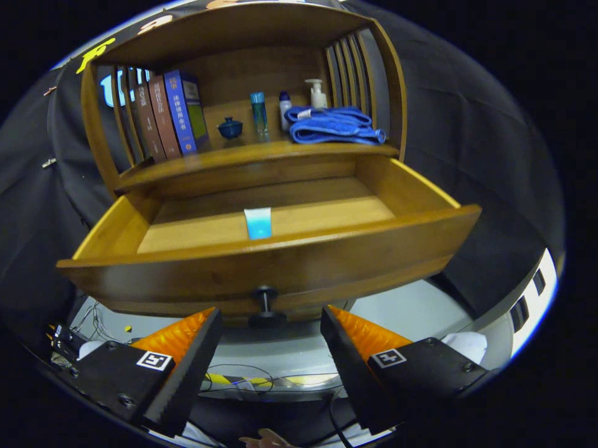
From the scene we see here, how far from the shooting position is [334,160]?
45.4 cm

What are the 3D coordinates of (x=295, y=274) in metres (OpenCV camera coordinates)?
(-0.002, 0.050, 0.171)

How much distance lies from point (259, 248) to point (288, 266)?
0.104ft

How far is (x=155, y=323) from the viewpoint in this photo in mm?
776

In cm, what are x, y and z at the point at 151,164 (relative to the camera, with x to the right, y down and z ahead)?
(-33.7, -16.8, 36.8)

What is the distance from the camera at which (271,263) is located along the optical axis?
0.514 feet

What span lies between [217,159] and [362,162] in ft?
1.016

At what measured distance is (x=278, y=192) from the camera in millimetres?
432

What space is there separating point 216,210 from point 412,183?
0.365 metres

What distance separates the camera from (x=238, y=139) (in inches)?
17.91

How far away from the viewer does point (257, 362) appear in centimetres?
66.1

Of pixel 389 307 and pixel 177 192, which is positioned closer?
pixel 177 192

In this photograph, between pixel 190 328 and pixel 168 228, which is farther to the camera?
pixel 168 228

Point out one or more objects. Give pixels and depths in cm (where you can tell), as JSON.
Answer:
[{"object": "pump bottle", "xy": [316, 93], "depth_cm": 45.7}, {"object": "small blue tube", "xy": [258, 223]}, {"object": "folded blue towel", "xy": [332, 125], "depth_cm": 32.7}, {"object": "countertop", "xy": [255, 155], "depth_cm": 30.9}, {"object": "blue lidded pot", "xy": [230, 128], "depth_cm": 44.5}, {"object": "dark drawer knob", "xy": [265, 306], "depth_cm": 16.6}]

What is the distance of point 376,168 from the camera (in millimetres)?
382

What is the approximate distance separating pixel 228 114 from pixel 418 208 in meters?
0.578

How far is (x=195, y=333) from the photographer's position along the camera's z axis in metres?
0.092

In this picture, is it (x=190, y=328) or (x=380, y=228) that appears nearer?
(x=190, y=328)
